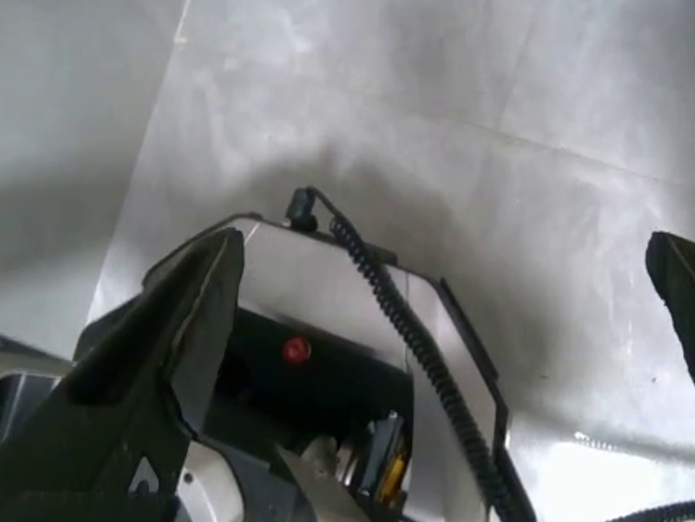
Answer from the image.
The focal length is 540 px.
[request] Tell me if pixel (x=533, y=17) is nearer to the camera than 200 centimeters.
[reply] Yes
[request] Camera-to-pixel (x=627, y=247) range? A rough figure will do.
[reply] 70 centimeters
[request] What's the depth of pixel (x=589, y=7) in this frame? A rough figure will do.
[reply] 72 centimeters
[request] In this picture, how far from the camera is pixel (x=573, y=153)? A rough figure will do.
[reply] 73 centimeters
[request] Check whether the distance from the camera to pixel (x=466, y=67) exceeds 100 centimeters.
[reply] No
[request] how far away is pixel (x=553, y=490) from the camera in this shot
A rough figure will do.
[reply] 72 centimeters
